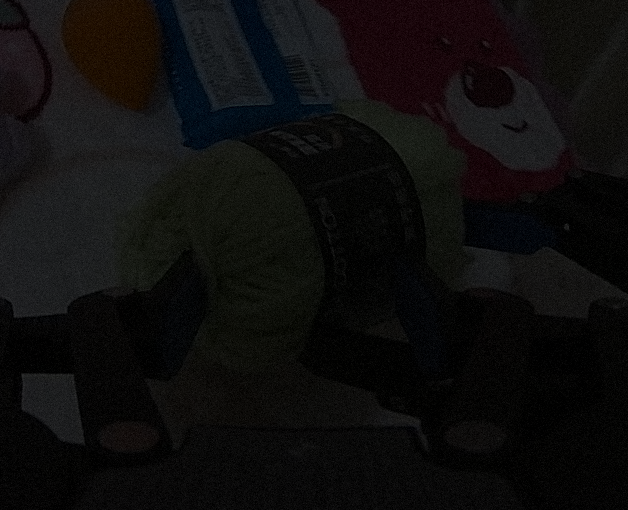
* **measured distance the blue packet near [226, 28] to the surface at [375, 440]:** 0.221m.
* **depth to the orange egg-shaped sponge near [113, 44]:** 0.203m.
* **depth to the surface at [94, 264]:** 0.200m.
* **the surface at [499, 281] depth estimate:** 0.314m.
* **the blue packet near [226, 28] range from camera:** 0.244m.
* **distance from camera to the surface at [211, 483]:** 0.057m.
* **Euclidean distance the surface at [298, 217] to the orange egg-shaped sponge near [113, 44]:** 0.112m.
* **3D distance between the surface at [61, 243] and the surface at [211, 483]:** 0.161m.
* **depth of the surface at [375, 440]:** 0.065m.
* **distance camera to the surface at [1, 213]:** 0.186m.
